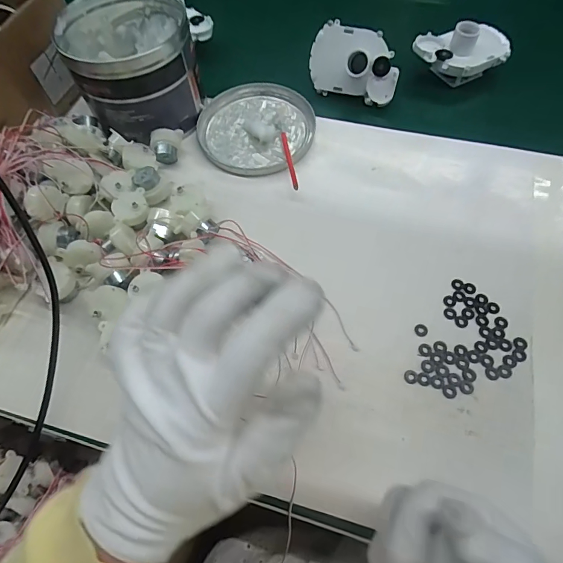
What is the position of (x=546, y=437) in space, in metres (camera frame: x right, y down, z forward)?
(0.192, 0.113, 0.278)

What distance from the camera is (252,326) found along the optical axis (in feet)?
0.568

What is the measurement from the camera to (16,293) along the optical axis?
0.350m

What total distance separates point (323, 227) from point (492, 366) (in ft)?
0.621

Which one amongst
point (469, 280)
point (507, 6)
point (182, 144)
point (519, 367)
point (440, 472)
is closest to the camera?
point (440, 472)

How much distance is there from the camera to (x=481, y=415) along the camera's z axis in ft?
0.944

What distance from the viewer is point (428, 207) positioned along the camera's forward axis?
379 millimetres

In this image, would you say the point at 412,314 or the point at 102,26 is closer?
the point at 412,314

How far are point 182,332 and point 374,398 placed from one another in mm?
181

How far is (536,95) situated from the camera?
0.758 meters

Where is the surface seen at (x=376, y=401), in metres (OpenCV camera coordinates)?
(0.073, 0.093, 0.297)

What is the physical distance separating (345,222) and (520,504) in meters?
0.260

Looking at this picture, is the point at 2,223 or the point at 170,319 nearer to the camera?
the point at 170,319

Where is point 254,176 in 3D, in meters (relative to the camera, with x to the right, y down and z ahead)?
(-0.029, -0.111, 0.408)

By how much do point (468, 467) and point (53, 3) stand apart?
57.4 centimetres

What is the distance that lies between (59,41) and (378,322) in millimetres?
412

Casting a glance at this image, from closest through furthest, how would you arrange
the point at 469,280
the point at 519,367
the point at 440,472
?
the point at 440,472 → the point at 519,367 → the point at 469,280

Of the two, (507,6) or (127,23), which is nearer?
(127,23)

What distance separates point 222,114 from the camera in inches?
17.70

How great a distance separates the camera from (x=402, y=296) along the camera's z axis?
0.339m

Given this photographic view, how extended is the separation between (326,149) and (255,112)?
0.093m

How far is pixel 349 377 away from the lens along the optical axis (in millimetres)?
306

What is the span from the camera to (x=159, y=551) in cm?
19.5
